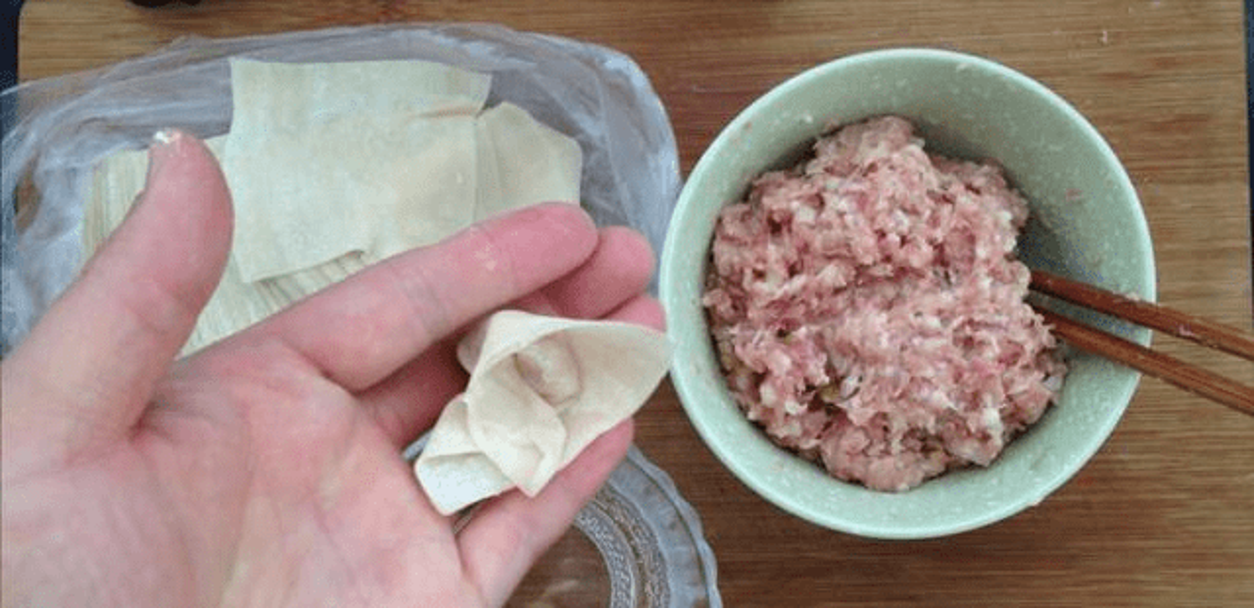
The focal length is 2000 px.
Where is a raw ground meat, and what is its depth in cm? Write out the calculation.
Pixel: (880, 308)
Opposite edges: (790, 171), (978, 461)
Size in the image = sqrt((978 - 790)^2 + (461 - 171)^2) = 346 px
Real size ≈ 8.9 cm
Depth = focal length * real size / size in the image = 2000 * 8.9 / 346 = 51.4 cm
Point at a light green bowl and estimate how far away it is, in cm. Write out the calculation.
Pixel: (1053, 242)
Opposite edges: (821, 524), (1002, 65)
Size in the image = sqrt((1002 - 821)^2 + (524 - 65)^2) = 493 px
Real size ≈ 12.7 cm
Depth = focal length * real size / size in the image = 2000 * 12.7 / 493 = 51.5 cm
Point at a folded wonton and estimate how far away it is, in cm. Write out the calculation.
Pixel: (535, 403)
Opposite edges: (420, 481), (647, 328)
Size in the image = sqrt((647 - 420)^2 + (481 - 328)^2) = 274 px
Real size ≈ 7.1 cm
Depth = focal length * real size / size in the image = 2000 * 7.1 / 274 = 51.8 cm
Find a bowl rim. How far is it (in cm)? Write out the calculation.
Pixel: (675, 275)
Opposite edges: (819, 522), (976, 55)
Size in the image = sqrt((976 - 819)^2 + (522 - 55)^2) = 493 px
Real size ≈ 12.5 cm
Depth = focal length * real size / size in the image = 2000 * 12.5 / 493 = 50.7 cm
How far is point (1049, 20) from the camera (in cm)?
56.4
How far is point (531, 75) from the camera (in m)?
0.579
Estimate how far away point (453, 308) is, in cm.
51.5
